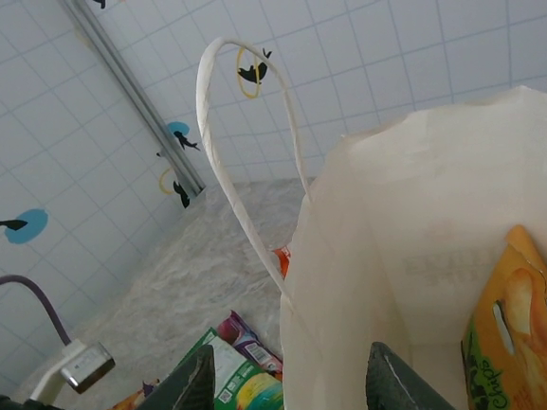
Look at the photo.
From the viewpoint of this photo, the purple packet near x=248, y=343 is 48 cm away.
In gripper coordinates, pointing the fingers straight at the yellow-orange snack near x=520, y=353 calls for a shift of 15 cm right and 10 cm down.
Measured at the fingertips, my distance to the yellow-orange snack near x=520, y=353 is 21 cm.
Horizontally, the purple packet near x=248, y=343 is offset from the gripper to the left.
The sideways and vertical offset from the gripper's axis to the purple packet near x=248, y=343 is 5 cm left and 27 cm down.
